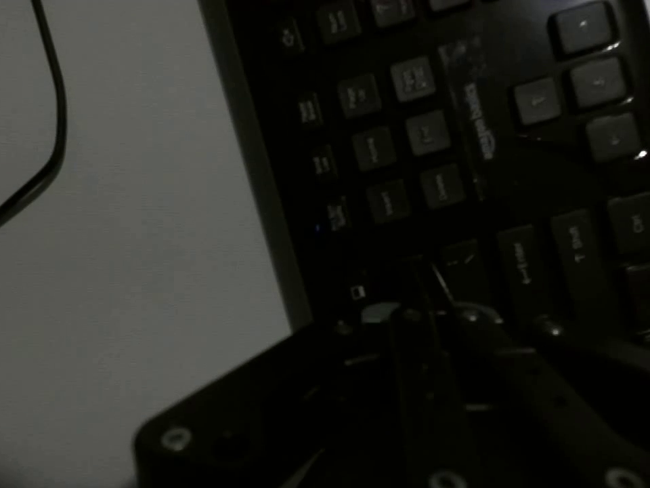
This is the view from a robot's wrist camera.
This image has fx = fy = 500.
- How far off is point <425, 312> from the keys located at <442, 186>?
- 5.9 cm
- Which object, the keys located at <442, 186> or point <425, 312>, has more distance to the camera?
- The keys located at <442, 186>
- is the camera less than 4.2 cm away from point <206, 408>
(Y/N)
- N
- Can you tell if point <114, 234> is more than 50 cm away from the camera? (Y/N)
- N
